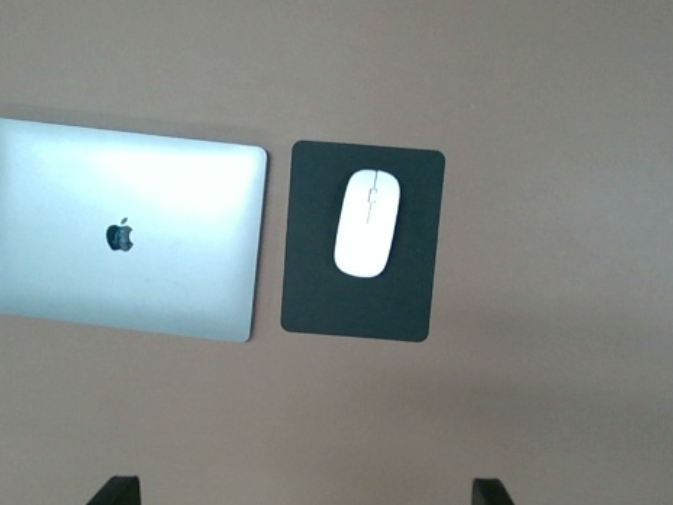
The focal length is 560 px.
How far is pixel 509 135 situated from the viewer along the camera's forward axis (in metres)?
0.606

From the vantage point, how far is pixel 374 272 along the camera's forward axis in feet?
1.976

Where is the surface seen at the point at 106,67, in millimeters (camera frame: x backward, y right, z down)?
(-611, -244, -195)

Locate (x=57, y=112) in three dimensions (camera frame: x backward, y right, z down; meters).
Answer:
(-0.614, -0.299, -0.149)

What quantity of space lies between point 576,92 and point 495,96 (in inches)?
3.38

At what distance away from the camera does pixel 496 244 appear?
0.613 meters

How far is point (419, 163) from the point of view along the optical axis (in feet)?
1.999

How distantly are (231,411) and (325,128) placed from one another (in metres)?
0.331

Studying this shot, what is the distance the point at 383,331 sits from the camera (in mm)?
621

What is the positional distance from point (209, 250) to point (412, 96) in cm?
27.2

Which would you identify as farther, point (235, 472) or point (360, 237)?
point (235, 472)

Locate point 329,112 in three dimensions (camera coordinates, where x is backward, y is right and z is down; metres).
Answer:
(-0.608, -0.007, -0.147)

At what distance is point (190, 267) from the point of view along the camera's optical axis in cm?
61.5

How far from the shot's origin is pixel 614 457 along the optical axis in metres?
0.624

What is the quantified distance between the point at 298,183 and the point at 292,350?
184mm

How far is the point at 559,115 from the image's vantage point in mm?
604

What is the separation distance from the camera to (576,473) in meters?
0.626

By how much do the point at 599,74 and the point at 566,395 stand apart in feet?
1.144

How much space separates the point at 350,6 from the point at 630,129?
12.73 inches
